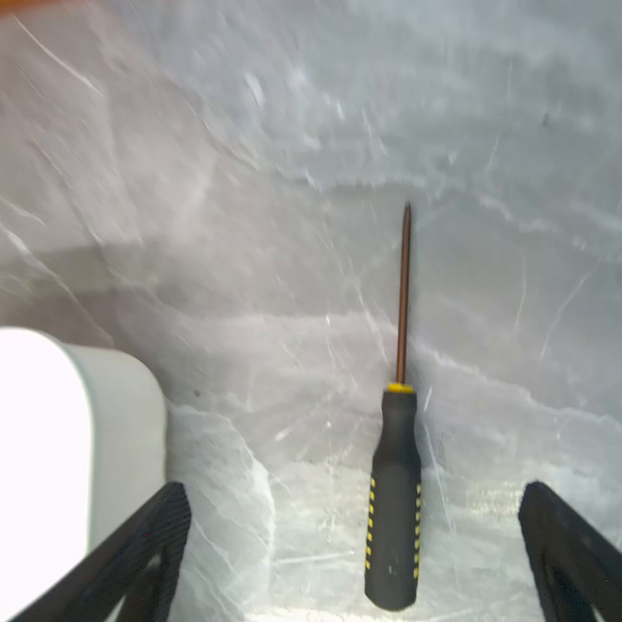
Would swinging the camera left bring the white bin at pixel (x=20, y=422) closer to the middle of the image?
Yes.
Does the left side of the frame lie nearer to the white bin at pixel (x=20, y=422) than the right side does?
Yes.
